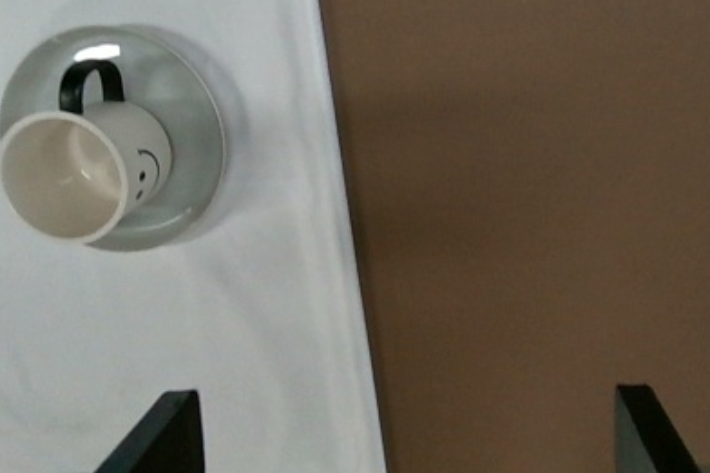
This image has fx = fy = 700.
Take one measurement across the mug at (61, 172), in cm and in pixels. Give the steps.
True size ≈ 11.2 cm
Edge pixels: (17, 209), (140, 108)
Size in pixels = √((140 − 17)² + (209 − 108)²) = 159 px
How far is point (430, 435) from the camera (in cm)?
61.1
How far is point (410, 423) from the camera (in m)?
0.61
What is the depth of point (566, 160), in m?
0.55
